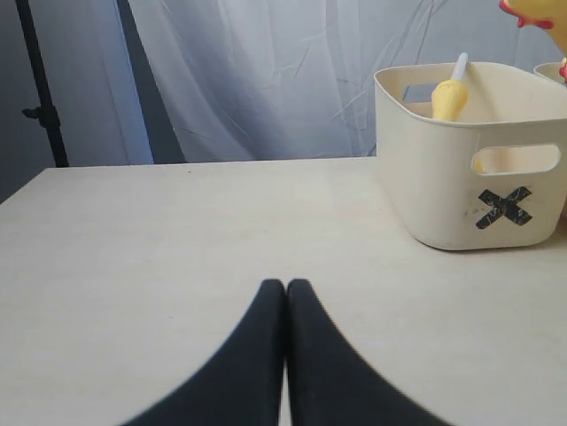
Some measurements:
(1) Which is the far one, the point at <477, 228> or the point at <205, 389>?
A) the point at <205, 389>
B) the point at <477, 228>
Solution: B)
(2) If you measured from the camera, would the point at <79, 100> or the point at <291, 279> be closer?
A) the point at <291, 279>
B) the point at <79, 100>
Solution: A)
(3) Determine whether the point at <421, 118> is located at a distance greater than 60 cm from the camera.
A) Yes
B) No
Solution: B)
